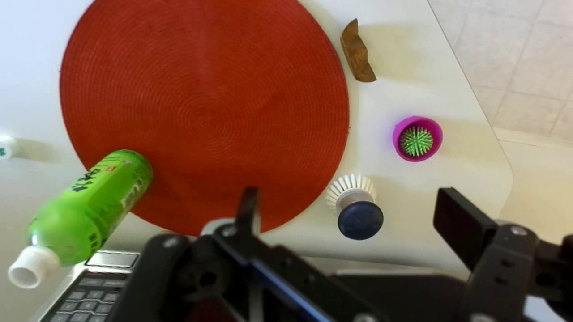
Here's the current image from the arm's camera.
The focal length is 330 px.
Which of the surface at (34, 281) and the round red mat at (206, 89) is at the front, depth-wise?
Answer:
surface at (34, 281)
Distance of the dark-knobbed white brush at (360, 220) from the lens in cm?
Answer:
42.1
camera to the surface at (544, 133) longer than camera to the surface at (143, 178)? Yes or no?
Answer:
Yes
Estimate the distance from the camera to the surface at (265, 180). [cm]
Answer:
47.3
If I drew a straight line from the round red mat at (206, 89) to the dark-knobbed white brush at (360, 220), how long would it be in cm?
Answer:
26.0
